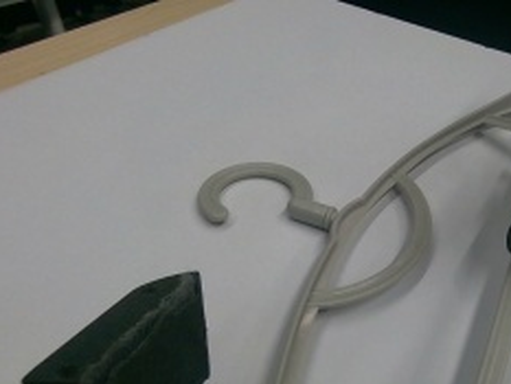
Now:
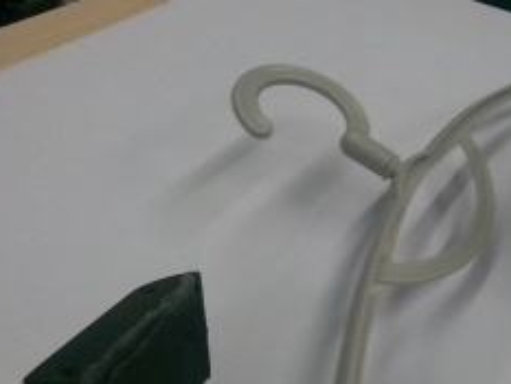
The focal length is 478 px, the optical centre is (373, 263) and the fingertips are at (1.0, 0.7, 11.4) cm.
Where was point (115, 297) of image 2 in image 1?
[110, 300]
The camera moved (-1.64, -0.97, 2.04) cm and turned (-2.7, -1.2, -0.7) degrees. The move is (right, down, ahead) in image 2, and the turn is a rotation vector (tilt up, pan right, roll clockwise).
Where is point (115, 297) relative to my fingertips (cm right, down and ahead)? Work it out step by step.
Match in image 1: (110, 300)
Lens distortion: small
Without the rotation = (110, 300) rotated by (2.7, 1.2, 0.7) degrees = (123, 274)
Shift in y = 274 - 297 = -23 px
Pixels from centre = 274 - 263 = 11 px
Depth = (focal length × move down - pixels from centre × move ahead) / shift = (478 × (-0.97) - 11 × 2.04) / (-23) = (-463.66 - 22.44) / (-23) = -486.1 / (-23) = 21.1 cm
Right of the camera = (x - centre x) × depth / focal length = (115 - 373) × 21.1 / 478 = -11.4 cm
Down from the camera = (y - centre y) × depth / focal length = (297 - 263) × 21.1 / 478 = 1.5 cm
Offset = (right, down, depth) - fingertips = (-11.4, 1.5, 21.1) - (1.0, 0.7, 11.4) = (-12.4, 0.8, 9.7) cm
Between the fingers? no
